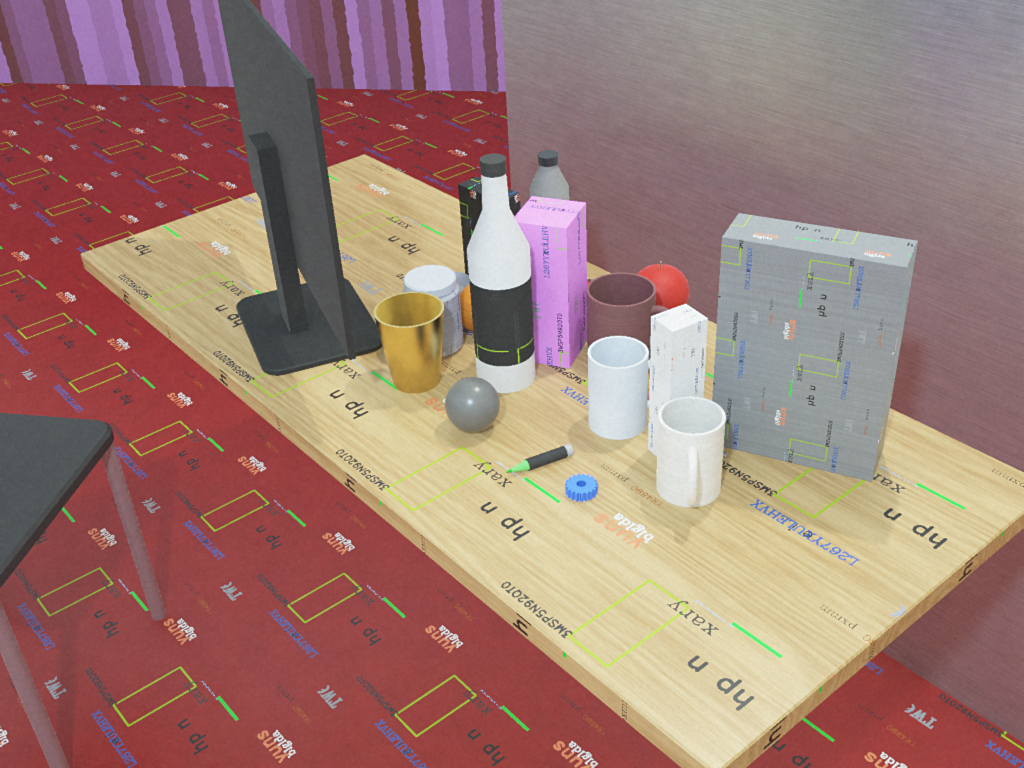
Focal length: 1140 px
**What depth would a depth sensor at the camera report for the marker seen at <544, 459>? Answer in meters.**
1.31 meters.

**What distance is point <845, 464> from the camera at? Answer in meters.**
1.27 meters.

**Judging by depth only, is the box seen at <675, 361> nearer to the viewer than point <297, 345>? True or false?**
True.

**the depth at the mug seen at <618, 387>? Answer in meters.**
1.31 meters.

**In this picture, how far from the camera is the monitor seen at <291, 207>? Answer in meters.**
1.45 meters.

**Compute the depth of point <871, 378> in camera coordinates. Answer in meters.**
1.20 meters.

**Looking at this photo, what's the depth of point <121, 460>? Answer in meters.**
2.69 meters.

**Which of these two is further from the camera: point <428, 645>, point <427, 366>?**
Point <428, 645>.

